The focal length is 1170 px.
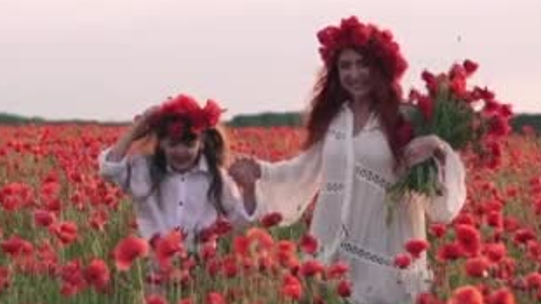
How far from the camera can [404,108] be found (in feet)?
19.0

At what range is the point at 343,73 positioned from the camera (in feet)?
19.0

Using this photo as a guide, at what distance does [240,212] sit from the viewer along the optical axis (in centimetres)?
594

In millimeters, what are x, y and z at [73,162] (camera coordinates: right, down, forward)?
(-1639, 88, 9667)

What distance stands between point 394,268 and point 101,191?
6.67 feet

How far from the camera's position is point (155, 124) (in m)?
5.88

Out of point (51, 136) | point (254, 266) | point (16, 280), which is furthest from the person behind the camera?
point (51, 136)

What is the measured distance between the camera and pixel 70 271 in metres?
4.38

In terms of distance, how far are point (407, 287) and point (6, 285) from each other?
2046 mm

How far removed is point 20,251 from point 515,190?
4281 mm

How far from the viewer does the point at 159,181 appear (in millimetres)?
5955

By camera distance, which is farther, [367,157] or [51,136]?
[51,136]

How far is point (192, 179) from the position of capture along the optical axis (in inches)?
234

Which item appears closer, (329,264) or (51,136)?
(329,264)

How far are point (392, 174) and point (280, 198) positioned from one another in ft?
2.06

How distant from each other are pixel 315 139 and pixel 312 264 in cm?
170

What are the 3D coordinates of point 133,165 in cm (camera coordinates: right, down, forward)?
(-71, 7, 599)

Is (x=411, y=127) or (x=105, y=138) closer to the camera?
(x=411, y=127)

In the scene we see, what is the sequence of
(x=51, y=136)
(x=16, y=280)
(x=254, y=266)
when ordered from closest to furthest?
(x=254, y=266) → (x=16, y=280) → (x=51, y=136)

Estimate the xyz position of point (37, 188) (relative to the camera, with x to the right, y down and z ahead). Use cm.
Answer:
(-189, 30, 940)

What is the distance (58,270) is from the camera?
502cm

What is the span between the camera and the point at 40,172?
35.2 feet

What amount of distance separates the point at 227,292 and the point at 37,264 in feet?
3.28
